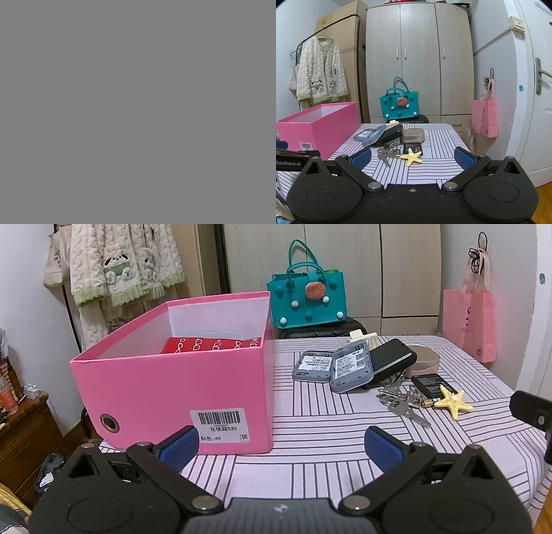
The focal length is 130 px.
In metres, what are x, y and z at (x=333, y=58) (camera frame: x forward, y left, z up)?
(1.033, 0.802, 0.624)

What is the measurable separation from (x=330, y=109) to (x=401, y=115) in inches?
24.85

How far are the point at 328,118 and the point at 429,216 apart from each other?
13.95 inches

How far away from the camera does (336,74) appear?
1104 mm

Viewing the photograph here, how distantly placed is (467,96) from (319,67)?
4.765 feet

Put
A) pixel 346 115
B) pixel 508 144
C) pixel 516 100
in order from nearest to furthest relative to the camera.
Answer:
pixel 346 115
pixel 516 100
pixel 508 144

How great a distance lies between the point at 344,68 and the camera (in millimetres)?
1224

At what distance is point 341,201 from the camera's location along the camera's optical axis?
0.137 feet

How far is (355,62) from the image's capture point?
123.6 centimetres

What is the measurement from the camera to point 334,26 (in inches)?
38.27

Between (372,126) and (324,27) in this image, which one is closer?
(372,126)

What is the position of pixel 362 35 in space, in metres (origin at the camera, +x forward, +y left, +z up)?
(1.222, 0.602, 1.026)

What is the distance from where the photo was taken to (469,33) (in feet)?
3.30

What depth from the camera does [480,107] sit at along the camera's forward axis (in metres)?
0.92

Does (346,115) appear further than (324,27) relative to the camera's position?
No

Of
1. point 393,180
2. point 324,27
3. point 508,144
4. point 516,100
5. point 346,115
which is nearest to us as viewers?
point 393,180

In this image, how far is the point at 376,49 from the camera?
1.08 meters

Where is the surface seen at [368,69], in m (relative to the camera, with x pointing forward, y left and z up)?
(1.135, 0.423, 0.494)

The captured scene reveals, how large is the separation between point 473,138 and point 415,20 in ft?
4.26

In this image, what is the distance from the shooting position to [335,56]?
1.05 m

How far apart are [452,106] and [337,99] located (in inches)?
46.18

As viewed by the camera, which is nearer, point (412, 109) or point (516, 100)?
point (516, 100)

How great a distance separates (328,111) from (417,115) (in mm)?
716
